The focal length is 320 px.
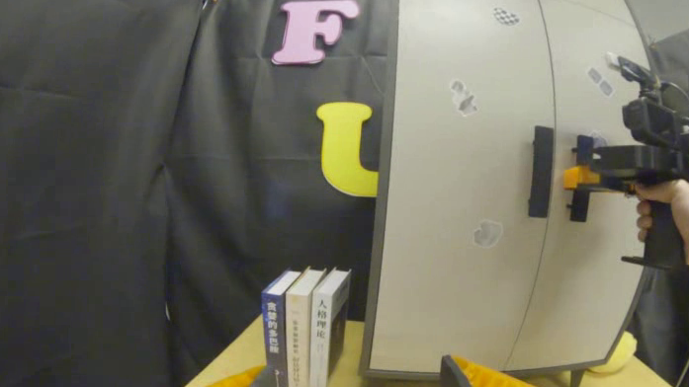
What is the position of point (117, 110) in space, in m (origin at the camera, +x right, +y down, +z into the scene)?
(-0.648, -0.284, 0.705)

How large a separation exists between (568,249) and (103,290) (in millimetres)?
1072

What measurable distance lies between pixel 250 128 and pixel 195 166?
0.215m

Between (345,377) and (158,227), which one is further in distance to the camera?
(158,227)

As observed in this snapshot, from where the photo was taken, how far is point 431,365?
0.440 m

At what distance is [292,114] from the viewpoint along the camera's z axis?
2.919 feet

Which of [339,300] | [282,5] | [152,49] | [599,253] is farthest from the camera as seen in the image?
[282,5]

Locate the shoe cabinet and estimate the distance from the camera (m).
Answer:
[483, 179], 0.412 m

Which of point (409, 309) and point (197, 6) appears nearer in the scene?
point (409, 309)

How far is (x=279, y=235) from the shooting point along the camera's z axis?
2.922 ft

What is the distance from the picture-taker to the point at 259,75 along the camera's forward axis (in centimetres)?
89.9

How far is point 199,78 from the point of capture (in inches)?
35.16

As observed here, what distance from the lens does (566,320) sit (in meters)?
0.401

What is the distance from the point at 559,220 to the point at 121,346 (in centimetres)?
112.2

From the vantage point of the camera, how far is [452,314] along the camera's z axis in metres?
0.429

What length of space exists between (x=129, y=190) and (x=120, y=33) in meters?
0.566

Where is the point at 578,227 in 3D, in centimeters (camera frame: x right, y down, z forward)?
(36.4, 5.3, 39.2)

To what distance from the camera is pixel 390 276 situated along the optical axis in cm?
44.1
